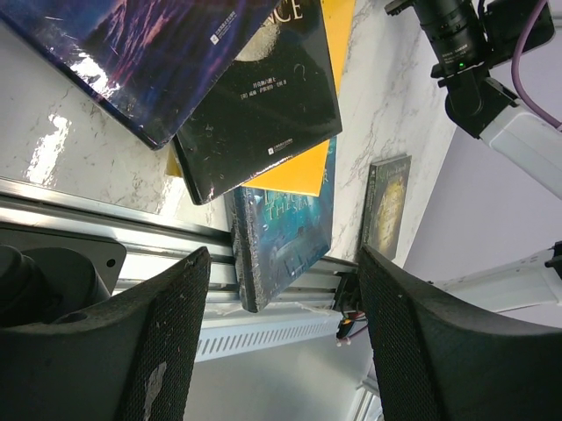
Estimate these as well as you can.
**Question:** Is the list [the yellow book at [299, 175], the navy book at [147, 57]] already sorted by image x from largest to smallest, with x growing rightward?
**Answer:** Yes

**Question:** From the camera's view, which side of the yellow book at [299, 175] should I push, left or right, to slide it toward the navy book at [147, 57]?
**Answer:** Right

**Question:** Moving straight at a fixed speed, which of the navy book at [147, 57] or the yellow book at [299, 175] would take the camera fewer seconds to touch?
**Answer:** The navy book

**Question:** Treated as a south-up map, would the navy book at [147, 57] lie to the north of the yellow book at [299, 175]?
**Answer:** No

**Question:** Sweeping upward from the bottom border of the picture, would the yellow book at [299, 175] be reached after the navy book at [147, 57]?
**Answer:** No

